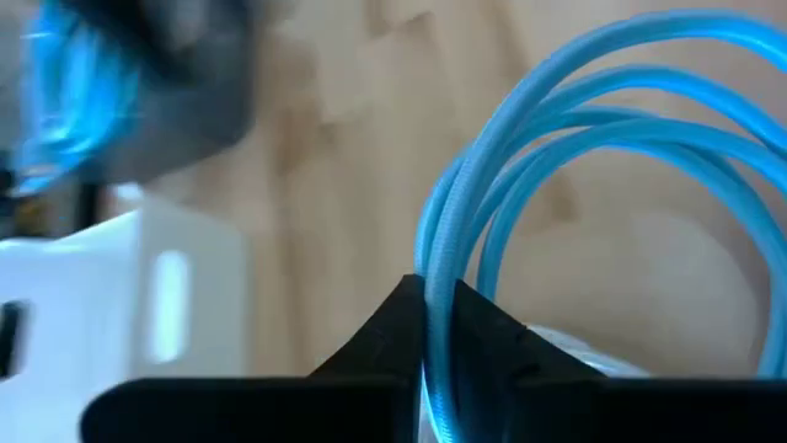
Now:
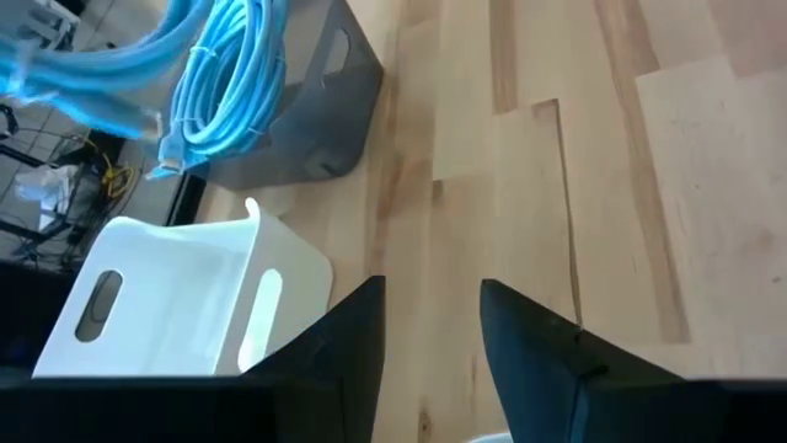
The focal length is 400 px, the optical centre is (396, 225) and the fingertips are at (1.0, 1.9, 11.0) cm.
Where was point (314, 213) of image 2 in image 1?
[217, 187]
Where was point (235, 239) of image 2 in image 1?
[136, 234]
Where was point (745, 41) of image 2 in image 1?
out of view
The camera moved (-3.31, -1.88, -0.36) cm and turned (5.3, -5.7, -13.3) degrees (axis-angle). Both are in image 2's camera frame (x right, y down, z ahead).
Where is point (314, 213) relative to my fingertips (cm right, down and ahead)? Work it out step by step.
In image 1: (217, 187)
Lens distortion: small
Without the rotation = (217, 187) rotated by (-5.3, 5.7, 13.3) degrees = (272, 191)
Parallax in x = 272 − 314 = -42 px
Pixels from centre = 272 − 396 = -124 px
Depth = (focal length × move right − pixels from centre × move ahead) / parallax = (400 × (-3.31) − (-124) × (-0.36)) / (-42) = (-1324 − 44.64) / (-42) = -1368.64 / (-42) = 32.6 cm
Right of the camera = (x − centre x) × depth / focal length = (314 − 396) × 32.6 / 400 = -6.7 cm
Down from the camera = (y − centre y) × depth / focal length = (213 − 225) × 32.6 / 400 = -1.0 cm
Offset = (right, down, depth) − fingertips = (-6.7, -1.0, 32.6) − (1.0, 1.9, 11.0) = (-7.7, -2.9, 21.6) cm
Between the fingers? no
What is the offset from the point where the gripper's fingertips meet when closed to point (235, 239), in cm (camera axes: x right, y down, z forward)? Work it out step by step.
In image 1: (136, 234)
Lens distortion: small
Without the rotation = (136, 234) rotated by (-5.3, 5.7, 13.3) degrees = (190, 217)
Parallax in x = 190 − 235 = -45 px
Pixels from centre = 190 − 396 = -206 px
Depth = (focal length × move right − pixels from centre × move ahead) / parallax = (400 × (-3.31) − (-206) × (-0.36)) / (-45) = (-1324 − 74.16) / (-45) = -1398.16 / (-45) = 31.1 cm
Right of the camera ≈ -12.7 cm
Down from the camera ≈ 1.1 cm
Offset = (right, down, depth) − fingertips = (-12.7, 1.1, 31.1) − (1.0, 1.9, 11.0) = (-13.7, -0.8, 20.1) cm
Between the fingers? no
